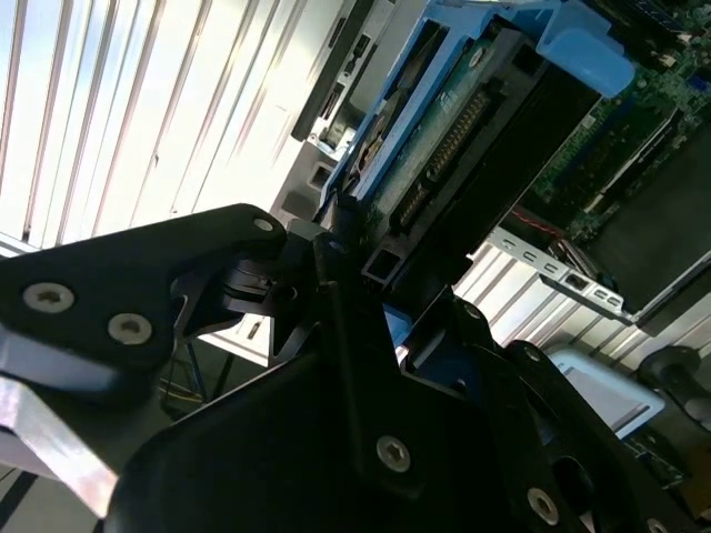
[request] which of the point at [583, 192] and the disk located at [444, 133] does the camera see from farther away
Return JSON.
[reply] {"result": "point at [583, 192]"}
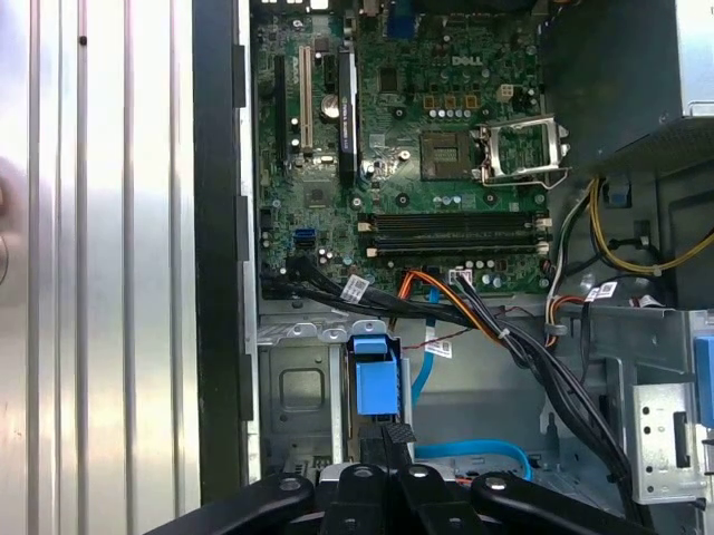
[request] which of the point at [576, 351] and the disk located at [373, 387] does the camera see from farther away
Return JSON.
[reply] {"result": "point at [576, 351]"}
